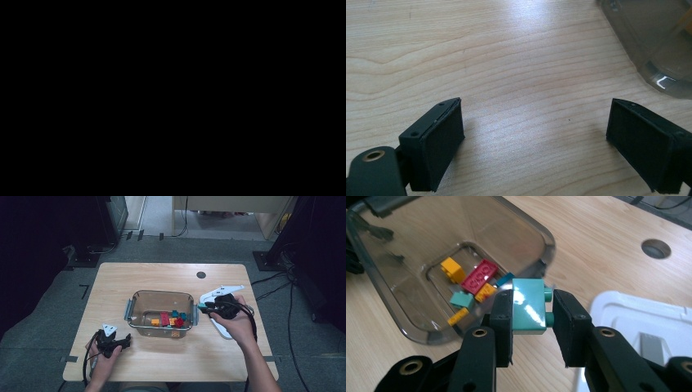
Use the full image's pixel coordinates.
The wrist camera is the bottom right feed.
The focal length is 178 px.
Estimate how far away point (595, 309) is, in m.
0.262
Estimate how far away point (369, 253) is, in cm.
18.5
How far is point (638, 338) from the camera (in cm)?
24.3
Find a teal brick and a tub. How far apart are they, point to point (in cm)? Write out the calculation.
Teal brick: pixel (529, 306), depth ≈ 9.3 cm
Tub: pixel (398, 303), depth ≈ 15.2 cm
Gap across the image ≈ 11.0 cm
Depth gap = 15.2 - 9.3 = 5.9 cm
Straight-line distance = √(gap across the image² + depth gap²) = √(11.0² + 5.9²) = 12.5 cm
